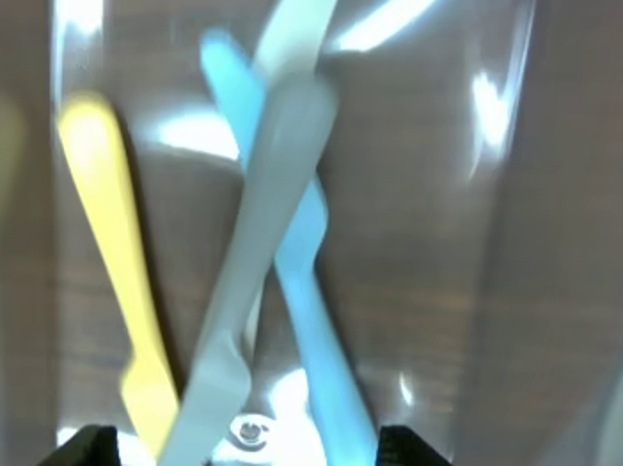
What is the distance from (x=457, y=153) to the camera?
0.204m

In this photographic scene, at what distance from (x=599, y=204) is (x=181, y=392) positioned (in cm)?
16.4

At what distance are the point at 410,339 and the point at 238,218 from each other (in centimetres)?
8.1

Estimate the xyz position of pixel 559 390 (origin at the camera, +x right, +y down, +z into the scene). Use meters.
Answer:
(0.092, 0.059, 0.227)

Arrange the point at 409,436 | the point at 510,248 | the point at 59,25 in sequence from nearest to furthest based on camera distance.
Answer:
the point at 409,436
the point at 59,25
the point at 510,248

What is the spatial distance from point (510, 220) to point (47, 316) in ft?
0.577

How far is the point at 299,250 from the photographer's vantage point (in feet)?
0.648

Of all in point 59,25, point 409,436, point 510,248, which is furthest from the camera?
point 510,248

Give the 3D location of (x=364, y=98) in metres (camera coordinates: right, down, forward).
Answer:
(0.017, -0.045, 0.199)

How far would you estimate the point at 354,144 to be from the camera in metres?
0.202

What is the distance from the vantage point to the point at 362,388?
0.738 feet

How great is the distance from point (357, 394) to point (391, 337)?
2.5 centimetres

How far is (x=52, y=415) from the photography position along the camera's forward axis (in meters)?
0.224

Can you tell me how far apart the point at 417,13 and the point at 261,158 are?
70 mm

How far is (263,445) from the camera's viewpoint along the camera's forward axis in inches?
9.01

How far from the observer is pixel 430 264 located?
0.214 meters

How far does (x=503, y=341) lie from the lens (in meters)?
0.222

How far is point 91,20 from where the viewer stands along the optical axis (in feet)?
0.621

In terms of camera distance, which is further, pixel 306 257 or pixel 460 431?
pixel 460 431

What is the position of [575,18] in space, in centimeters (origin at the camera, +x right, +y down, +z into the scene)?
(8.3, -6.8, 19.6)

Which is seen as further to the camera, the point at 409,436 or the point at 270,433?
the point at 270,433

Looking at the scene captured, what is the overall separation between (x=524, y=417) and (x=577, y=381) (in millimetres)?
23

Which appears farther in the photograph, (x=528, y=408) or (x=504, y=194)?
(x=528, y=408)
